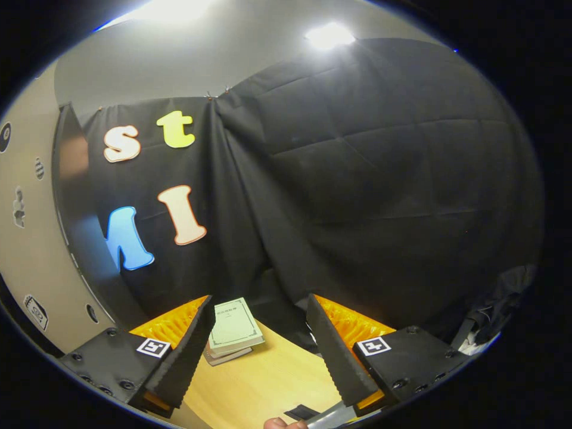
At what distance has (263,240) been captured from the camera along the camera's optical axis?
0.91 metres

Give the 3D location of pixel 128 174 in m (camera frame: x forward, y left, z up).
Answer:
(0.654, 0.731, 0.224)

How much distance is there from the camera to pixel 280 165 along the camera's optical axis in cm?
86.7

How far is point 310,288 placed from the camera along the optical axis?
32.54 inches

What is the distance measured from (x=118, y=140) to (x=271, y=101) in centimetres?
85.6

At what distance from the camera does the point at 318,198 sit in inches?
30.68

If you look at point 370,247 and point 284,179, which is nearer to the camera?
point 370,247

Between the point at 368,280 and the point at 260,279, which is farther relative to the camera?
the point at 260,279

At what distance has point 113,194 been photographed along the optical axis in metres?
0.58

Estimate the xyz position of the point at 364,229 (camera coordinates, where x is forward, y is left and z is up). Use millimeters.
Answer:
(665, -293, -59)

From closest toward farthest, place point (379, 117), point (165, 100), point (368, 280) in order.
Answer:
1. point (379, 117)
2. point (368, 280)
3. point (165, 100)

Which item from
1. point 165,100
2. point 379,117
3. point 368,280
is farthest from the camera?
point 165,100

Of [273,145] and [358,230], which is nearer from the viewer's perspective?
[358,230]

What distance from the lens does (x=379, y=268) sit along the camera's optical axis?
2.080 feet

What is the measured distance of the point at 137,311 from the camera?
41.1cm

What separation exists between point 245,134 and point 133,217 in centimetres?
75.6

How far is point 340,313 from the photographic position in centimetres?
11.3

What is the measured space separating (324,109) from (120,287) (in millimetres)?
1090

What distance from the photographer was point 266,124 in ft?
2.94

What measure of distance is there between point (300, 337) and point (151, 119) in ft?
5.63

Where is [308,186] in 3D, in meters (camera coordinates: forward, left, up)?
(0.798, -0.099, 0.136)

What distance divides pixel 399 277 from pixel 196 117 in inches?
56.49

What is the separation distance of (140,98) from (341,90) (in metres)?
1.27
